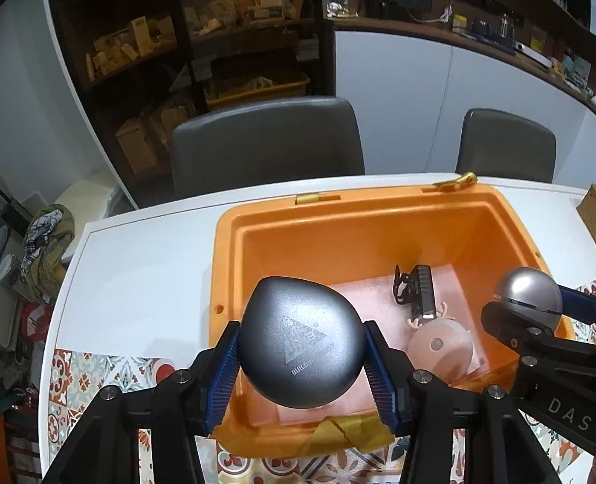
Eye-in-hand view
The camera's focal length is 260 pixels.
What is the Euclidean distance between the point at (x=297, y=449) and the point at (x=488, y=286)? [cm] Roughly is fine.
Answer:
26 cm
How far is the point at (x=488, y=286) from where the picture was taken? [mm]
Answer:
241 mm
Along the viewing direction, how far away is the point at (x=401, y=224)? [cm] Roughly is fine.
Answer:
24 cm
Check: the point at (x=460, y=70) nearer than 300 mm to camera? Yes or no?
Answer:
no
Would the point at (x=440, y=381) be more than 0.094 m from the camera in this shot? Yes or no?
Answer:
no
